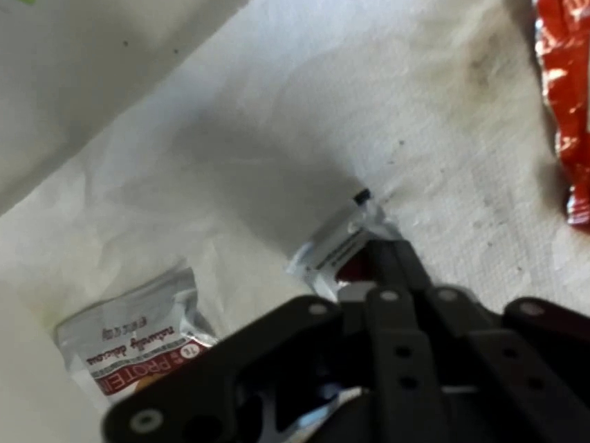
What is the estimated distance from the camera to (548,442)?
0.073 meters

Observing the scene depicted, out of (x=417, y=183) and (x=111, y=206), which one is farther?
(x=111, y=206)

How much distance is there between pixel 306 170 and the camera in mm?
165

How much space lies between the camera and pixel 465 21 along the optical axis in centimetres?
14.3

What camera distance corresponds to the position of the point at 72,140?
17.8 cm

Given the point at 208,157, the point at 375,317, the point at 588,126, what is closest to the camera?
the point at 375,317

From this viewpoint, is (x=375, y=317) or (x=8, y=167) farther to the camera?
(x=8, y=167)

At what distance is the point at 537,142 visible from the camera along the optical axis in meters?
0.150

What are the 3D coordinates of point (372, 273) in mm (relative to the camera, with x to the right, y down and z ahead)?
(23, 16, 153)

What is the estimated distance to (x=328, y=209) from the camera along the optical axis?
0.551 ft

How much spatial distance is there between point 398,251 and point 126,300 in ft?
0.342

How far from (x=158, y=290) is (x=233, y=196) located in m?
0.048

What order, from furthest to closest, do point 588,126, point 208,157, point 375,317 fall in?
point 208,157 → point 588,126 → point 375,317

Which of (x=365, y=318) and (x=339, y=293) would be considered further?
(x=339, y=293)

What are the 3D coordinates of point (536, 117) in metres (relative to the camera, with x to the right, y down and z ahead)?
(0.070, -0.030, 0.147)

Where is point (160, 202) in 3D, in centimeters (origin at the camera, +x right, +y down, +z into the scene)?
(-4.7, -0.7, 17.8)

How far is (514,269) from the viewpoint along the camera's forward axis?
0.540 ft

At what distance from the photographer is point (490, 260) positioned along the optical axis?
165mm

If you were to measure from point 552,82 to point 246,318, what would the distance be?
125 mm

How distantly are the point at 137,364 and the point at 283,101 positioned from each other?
0.368 feet

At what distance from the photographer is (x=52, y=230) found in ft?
0.614

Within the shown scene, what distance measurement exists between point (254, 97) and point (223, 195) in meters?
0.035

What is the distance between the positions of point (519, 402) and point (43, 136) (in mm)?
169
